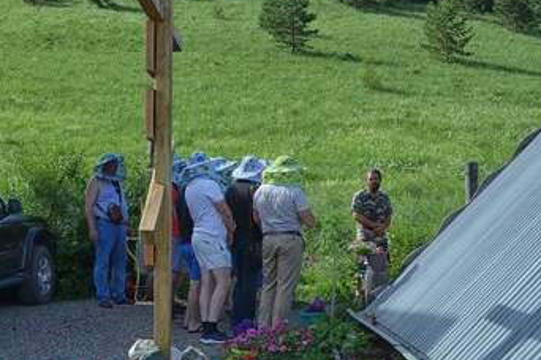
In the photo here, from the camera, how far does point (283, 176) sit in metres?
9.94

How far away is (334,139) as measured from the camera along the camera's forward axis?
104ft

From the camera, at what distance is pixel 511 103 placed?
41663 mm

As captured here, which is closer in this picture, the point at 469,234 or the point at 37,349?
the point at 469,234

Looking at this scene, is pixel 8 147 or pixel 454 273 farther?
pixel 8 147

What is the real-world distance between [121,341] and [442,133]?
2404 cm

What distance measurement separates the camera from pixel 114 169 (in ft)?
41.6

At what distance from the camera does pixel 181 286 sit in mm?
13144

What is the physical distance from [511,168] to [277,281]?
2.48 m

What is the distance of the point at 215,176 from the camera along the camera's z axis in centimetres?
1114

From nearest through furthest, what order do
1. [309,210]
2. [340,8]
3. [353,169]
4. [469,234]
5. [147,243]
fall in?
1. [147,243]
2. [469,234]
3. [309,210]
4. [353,169]
5. [340,8]

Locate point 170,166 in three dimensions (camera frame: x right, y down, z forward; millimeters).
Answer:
(-658, -88, 6833)

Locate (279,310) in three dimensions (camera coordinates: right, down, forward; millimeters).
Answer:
(81, 1229, 9906)

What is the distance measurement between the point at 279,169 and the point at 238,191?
3.48ft

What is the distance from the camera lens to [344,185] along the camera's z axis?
24.5m

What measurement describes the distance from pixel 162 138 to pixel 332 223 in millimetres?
6280

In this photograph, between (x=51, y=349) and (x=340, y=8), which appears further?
(x=340, y=8)

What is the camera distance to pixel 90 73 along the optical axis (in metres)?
42.4

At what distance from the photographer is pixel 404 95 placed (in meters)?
42.0

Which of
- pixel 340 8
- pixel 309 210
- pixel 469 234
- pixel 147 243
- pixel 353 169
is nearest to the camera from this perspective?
pixel 147 243

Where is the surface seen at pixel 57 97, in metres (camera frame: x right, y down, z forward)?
(-7.81, -3.05, 38.09)

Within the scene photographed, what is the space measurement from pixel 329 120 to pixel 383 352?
26982 mm

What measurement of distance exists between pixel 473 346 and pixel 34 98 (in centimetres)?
3360
